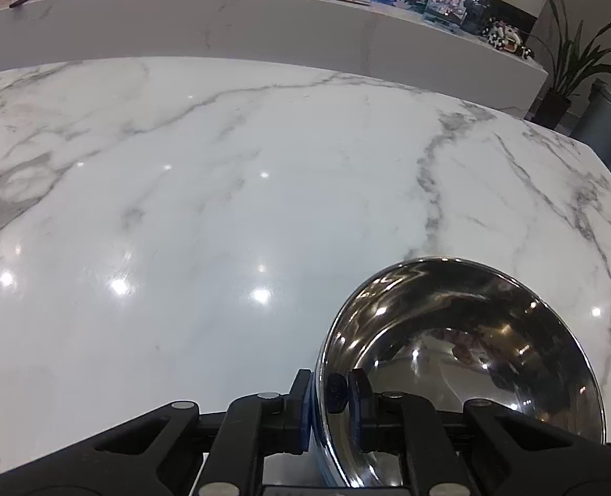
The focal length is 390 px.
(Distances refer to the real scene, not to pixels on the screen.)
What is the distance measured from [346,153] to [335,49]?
3.540 feet

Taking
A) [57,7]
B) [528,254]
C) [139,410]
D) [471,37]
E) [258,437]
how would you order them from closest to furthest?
[258,437] < [139,410] < [528,254] < [57,7] < [471,37]

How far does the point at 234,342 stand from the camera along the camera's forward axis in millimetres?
192

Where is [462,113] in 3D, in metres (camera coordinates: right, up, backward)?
(0.191, 0.171, -0.440)

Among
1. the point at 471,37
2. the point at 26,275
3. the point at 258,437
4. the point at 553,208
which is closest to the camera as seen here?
the point at 258,437

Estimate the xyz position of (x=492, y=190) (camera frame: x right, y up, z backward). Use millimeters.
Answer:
(174, 57, -337)

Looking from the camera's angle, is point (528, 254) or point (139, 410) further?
point (528, 254)

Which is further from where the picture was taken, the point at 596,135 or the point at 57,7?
the point at 596,135

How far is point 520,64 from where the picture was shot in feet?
4.036

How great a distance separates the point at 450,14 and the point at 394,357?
4.797 ft

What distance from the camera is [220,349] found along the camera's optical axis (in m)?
0.188

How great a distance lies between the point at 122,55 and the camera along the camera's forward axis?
1.144m

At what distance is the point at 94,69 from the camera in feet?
1.203

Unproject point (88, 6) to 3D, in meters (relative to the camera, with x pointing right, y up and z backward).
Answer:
(-0.734, 0.824, -0.983)

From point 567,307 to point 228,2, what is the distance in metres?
1.262

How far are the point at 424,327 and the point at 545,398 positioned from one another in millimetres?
68

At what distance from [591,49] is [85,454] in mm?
1913

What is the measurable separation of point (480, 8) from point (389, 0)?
35.5cm

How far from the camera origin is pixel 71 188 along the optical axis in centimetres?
24.2

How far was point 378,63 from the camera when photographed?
4.110 feet

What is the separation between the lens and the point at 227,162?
0.936 feet

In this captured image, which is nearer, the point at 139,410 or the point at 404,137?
the point at 139,410

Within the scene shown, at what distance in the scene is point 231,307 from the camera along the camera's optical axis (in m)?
0.206
